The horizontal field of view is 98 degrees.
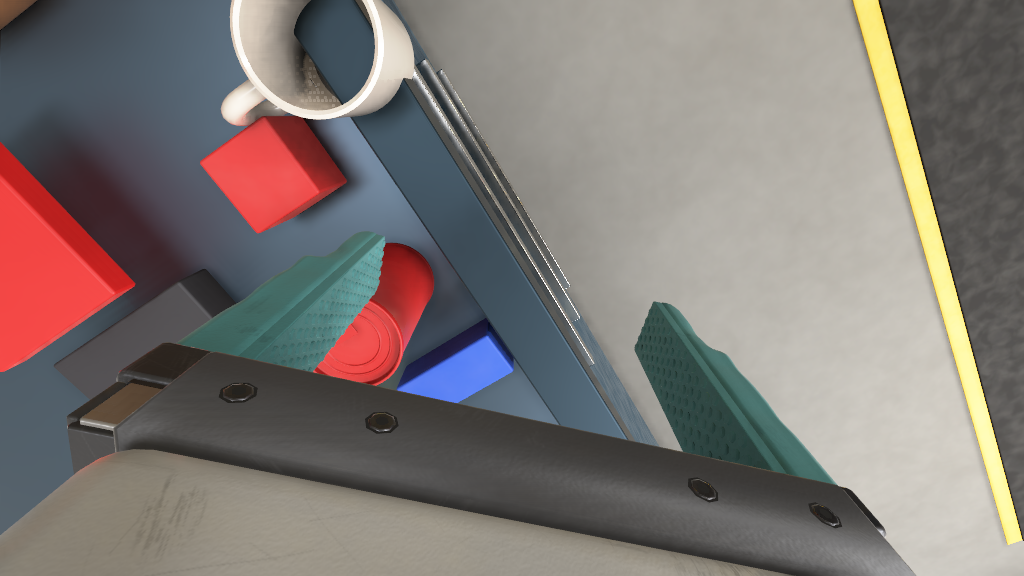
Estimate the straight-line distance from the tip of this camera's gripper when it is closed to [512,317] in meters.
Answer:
0.13

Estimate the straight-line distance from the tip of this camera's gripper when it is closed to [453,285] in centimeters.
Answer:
15.7

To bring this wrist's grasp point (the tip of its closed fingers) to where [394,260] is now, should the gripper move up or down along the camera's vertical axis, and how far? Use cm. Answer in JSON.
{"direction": "up", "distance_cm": 2.1}

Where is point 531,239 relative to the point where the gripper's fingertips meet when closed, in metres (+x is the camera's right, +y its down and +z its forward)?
(0.036, -0.095, 0.666)

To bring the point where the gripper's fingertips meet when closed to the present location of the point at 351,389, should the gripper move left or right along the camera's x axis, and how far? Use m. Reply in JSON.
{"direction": "left", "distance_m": 0.027}

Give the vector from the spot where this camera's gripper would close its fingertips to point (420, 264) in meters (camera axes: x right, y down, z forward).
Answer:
(-0.065, -0.019, 0.130)

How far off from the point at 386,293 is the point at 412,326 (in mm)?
29

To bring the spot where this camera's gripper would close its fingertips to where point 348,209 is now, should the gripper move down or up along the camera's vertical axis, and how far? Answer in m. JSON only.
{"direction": "up", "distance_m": 0.058}

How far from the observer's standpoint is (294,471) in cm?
5.6

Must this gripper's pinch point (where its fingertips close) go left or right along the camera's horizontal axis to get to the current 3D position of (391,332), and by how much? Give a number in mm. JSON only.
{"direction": "left", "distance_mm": 66}

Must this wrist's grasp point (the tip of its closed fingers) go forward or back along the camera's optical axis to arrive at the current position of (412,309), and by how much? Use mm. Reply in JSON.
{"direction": "forward", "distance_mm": 84}

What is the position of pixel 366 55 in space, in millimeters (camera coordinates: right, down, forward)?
(-82, -131, 254)

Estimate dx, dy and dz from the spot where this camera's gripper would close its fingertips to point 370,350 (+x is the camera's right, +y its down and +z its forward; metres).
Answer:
(-0.079, 0.031, 0.061)

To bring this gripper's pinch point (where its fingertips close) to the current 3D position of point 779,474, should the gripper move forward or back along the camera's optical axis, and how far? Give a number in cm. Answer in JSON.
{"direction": "back", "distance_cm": 10.7}

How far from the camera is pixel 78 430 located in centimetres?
6.6

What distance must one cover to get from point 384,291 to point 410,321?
0.02 meters

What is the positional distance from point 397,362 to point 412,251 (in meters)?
0.10

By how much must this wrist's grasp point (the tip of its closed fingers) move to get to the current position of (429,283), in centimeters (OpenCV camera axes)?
(-6.0, -0.6, 13.4)

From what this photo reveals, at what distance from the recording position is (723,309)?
51.89 inches

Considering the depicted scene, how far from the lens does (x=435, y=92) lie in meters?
0.76
